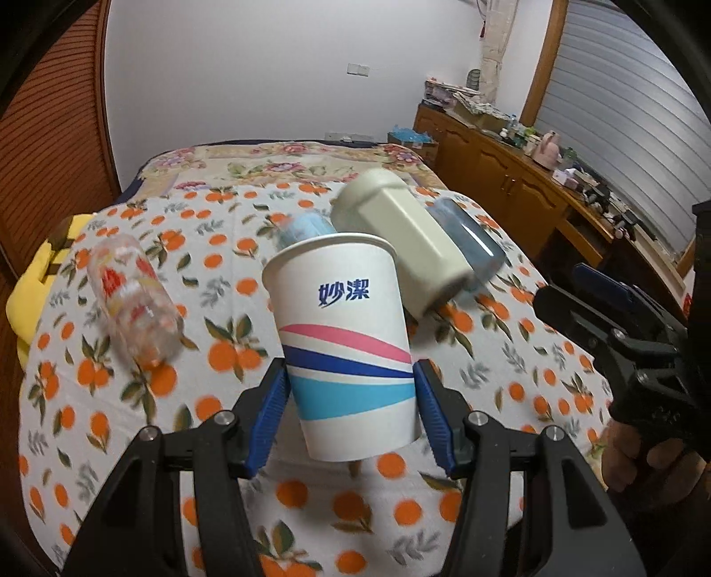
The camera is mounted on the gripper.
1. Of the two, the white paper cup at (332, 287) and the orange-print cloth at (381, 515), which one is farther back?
orange-print cloth
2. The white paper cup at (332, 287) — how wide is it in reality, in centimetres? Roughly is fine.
5
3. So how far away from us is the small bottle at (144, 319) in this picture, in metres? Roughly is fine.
0.15
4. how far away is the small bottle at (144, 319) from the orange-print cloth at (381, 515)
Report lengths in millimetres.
209
